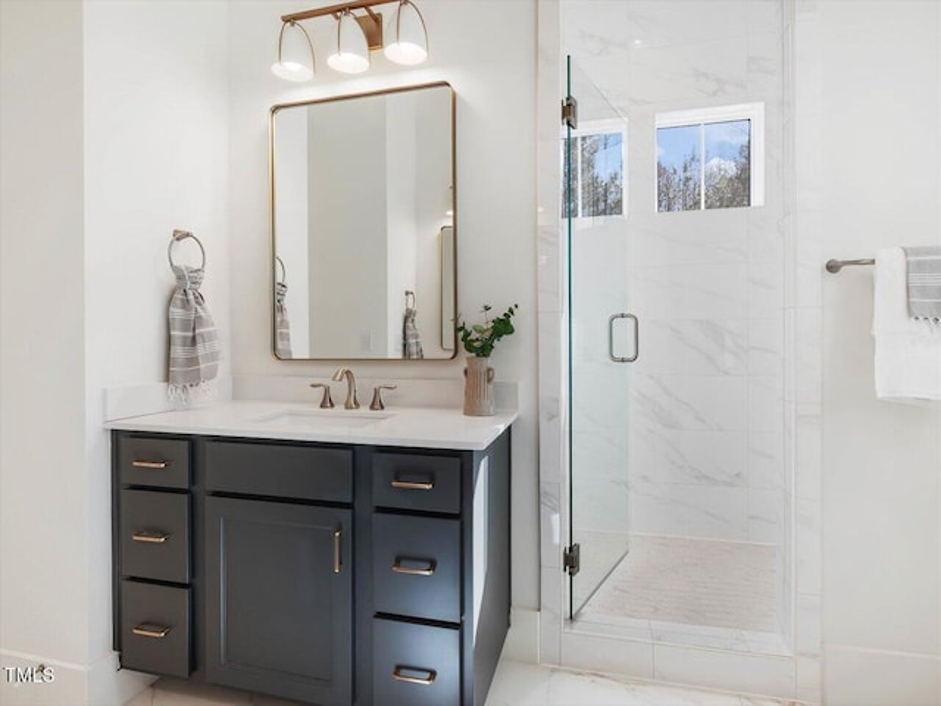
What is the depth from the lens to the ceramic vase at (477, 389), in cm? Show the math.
Opposite edges: (479, 356), (479, 416)
Real size across the line of sight ≈ 19.8 cm
Size in pixels = 416 - 356 = 60 px
Focal length ≈ 550 px
Distance = focal length · real size / size in pixels = 550 · 19.8 / 60 = 181.5 cm
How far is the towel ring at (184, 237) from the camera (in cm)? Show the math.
Opposite edges: (174, 229), (174, 266)
Real size across the line of sight ≈ 13.6 cm
Size in pixels = 266 - 229 = 37 px
Distance = focal length · real size / size in pixels = 550 · 13.6 / 37 = 202.2 cm
